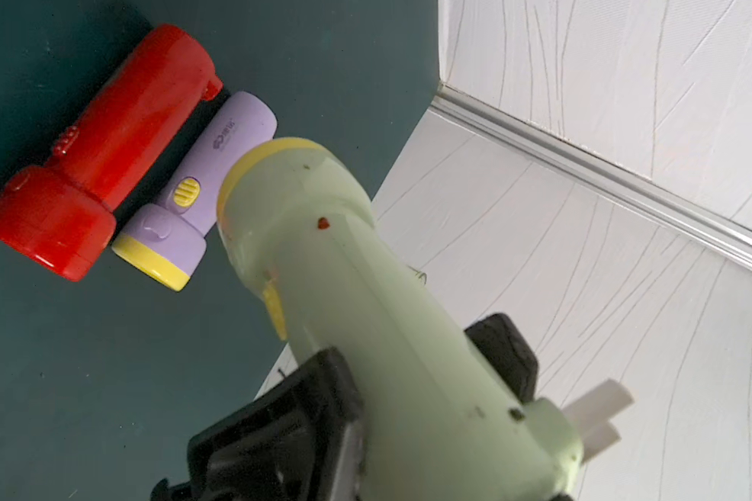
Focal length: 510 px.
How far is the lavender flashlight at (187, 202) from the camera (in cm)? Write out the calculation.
Physical span: about 11.8 cm
Edges: (144, 271), (255, 97)
Span in pixels = sqrt((255 - 144)^2 + (271 - 97)^2) = 206 px
Distance from the camera = focal length * physical span / span in pixels = 510 * 11.8 / 206 = 29.2 cm
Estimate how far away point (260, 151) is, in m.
0.152
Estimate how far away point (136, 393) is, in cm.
39.5
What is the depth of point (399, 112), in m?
0.620
